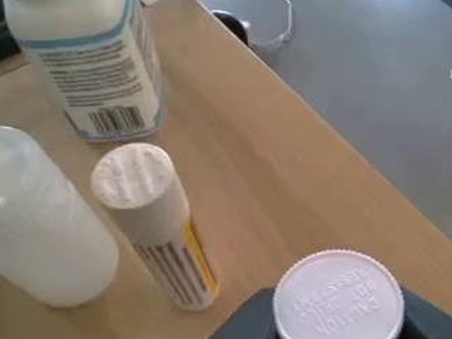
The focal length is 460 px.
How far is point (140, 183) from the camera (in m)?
0.102
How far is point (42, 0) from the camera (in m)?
0.141
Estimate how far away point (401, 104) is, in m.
1.508
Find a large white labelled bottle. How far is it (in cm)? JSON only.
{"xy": [74, 12], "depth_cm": 14.5}
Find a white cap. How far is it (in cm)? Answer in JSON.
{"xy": [337, 298], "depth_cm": 9.2}
